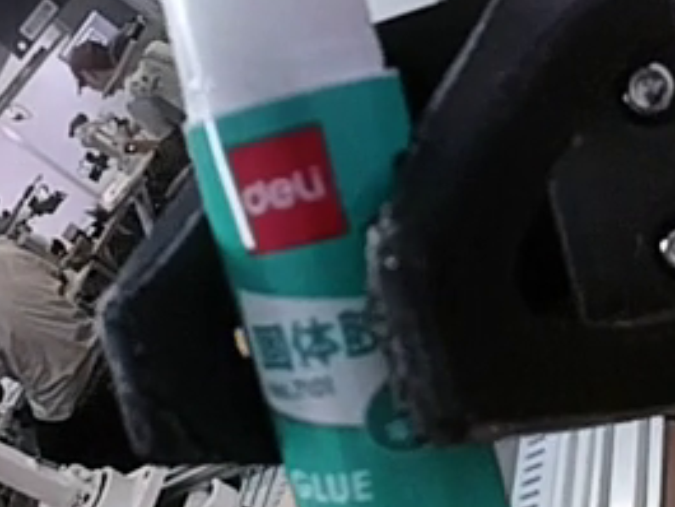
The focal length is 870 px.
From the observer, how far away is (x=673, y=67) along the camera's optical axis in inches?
4.09

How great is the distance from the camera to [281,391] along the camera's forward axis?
66 millimetres

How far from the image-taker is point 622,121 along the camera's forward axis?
0.106 m

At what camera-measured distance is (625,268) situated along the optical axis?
0.357ft

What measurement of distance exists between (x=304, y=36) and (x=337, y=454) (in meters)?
0.032

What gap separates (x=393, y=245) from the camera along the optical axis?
0.057 m

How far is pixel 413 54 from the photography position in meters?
0.124

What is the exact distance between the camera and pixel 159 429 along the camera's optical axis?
68 millimetres

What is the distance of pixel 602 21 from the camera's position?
0.085 metres

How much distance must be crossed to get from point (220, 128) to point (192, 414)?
0.92 inches

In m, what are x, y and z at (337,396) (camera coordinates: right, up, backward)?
(0.000, -0.011, -0.065)

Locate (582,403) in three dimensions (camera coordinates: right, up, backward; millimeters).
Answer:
(20, -13, -69)

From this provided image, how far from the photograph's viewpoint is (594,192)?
109mm

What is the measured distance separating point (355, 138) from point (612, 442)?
0.519 m

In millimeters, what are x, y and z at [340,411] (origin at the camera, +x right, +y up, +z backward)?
(0, -12, -65)

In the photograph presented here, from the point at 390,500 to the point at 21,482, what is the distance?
3.694ft

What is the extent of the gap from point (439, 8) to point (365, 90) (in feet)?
0.211
